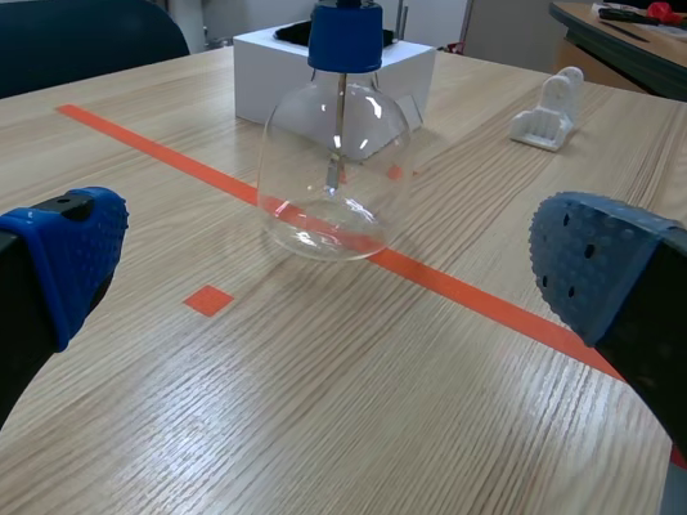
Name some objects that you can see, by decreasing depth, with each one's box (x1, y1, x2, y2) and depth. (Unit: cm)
- white plastic bracket: [509, 67, 583, 152]; 47.2 cm
- white box: [234, 27, 436, 129]; 45.8 cm
- clear glass flask: [259, 71, 412, 260]; 27.2 cm

